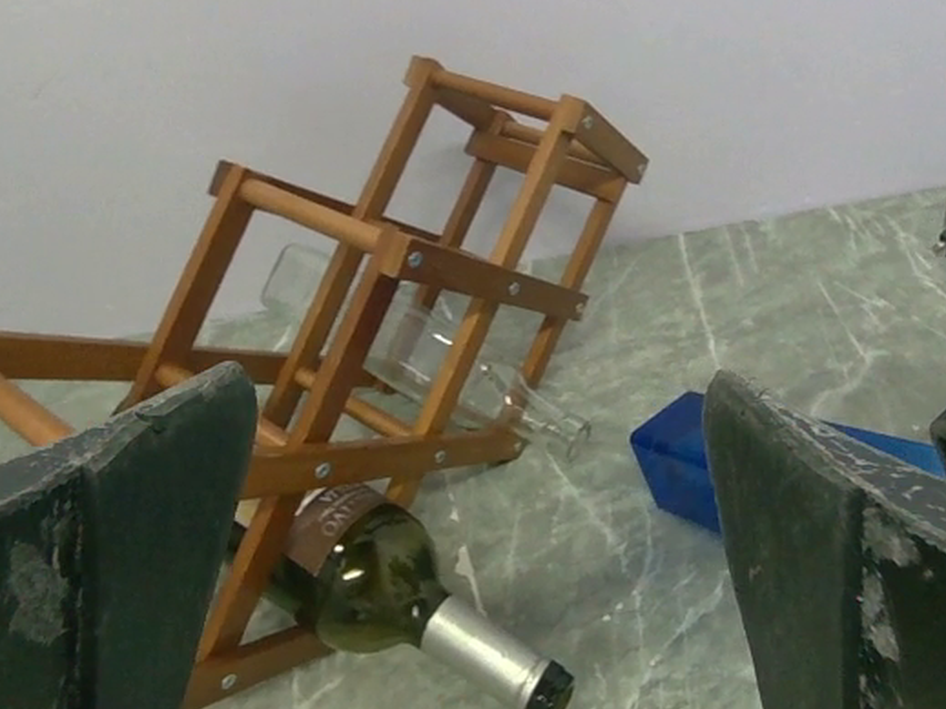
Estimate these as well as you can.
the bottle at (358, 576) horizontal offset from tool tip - left by 6.5 cm
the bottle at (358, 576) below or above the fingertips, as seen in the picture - below
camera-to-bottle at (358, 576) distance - 36.9 cm
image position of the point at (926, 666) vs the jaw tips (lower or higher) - lower
